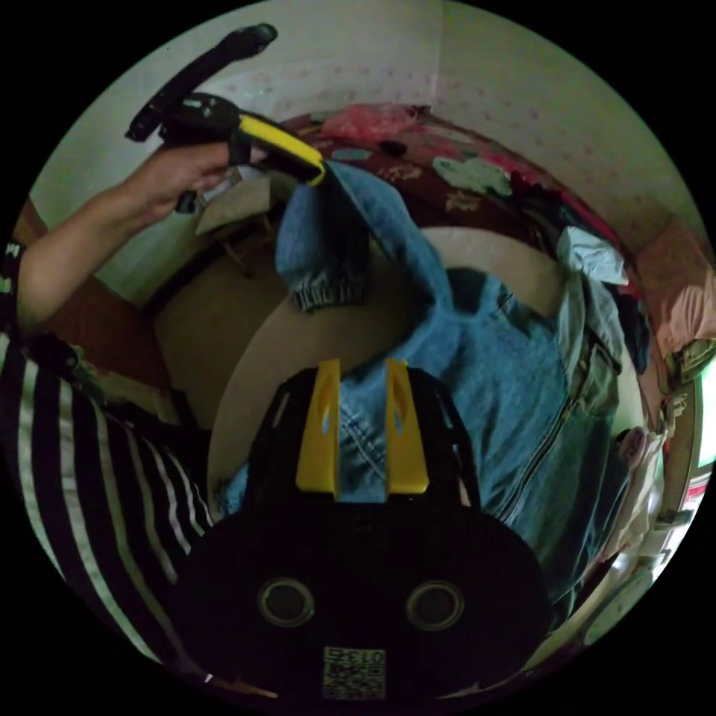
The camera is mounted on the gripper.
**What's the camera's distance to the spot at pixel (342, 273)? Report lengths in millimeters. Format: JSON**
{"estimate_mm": 318}

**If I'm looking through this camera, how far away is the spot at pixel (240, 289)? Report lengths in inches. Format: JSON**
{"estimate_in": 53}

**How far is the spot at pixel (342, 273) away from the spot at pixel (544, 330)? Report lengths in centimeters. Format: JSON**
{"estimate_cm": 37}

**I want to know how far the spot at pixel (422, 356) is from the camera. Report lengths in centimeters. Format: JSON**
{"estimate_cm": 28}

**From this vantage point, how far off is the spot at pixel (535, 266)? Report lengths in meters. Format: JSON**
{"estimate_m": 0.36}

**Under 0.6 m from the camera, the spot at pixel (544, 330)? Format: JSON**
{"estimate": true}

